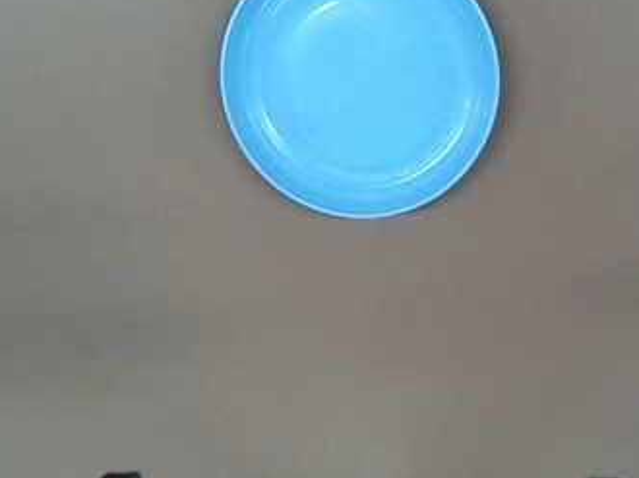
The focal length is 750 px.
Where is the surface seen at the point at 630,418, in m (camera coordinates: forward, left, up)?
(0.602, -0.260, -0.152)

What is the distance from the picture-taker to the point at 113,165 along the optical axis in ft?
1.993

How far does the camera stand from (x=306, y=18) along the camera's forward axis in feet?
1.762

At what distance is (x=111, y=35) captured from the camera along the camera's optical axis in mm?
575

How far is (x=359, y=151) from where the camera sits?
0.561 meters

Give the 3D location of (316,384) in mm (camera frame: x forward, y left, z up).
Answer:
(638, 1, -122)

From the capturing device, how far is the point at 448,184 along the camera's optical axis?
54.7 cm

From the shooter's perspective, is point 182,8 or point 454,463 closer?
point 182,8

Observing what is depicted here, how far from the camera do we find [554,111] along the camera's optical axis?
0.535 meters

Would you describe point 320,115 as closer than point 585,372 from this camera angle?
Yes

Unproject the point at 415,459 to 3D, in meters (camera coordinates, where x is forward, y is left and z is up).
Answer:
(0.646, -0.084, -0.191)

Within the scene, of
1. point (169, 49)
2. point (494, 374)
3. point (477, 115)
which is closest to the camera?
point (477, 115)

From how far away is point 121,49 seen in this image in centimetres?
57.7

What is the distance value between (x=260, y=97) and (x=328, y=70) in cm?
5.4

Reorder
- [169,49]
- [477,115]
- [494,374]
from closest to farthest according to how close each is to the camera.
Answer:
[477,115], [169,49], [494,374]

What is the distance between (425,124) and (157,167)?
211mm

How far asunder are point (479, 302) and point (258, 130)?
0.716 ft

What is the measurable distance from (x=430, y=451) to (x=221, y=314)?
213mm

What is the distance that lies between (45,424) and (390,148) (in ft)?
1.297

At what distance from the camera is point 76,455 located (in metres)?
0.699

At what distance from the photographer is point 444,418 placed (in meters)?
0.629

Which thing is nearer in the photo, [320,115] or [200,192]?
[320,115]
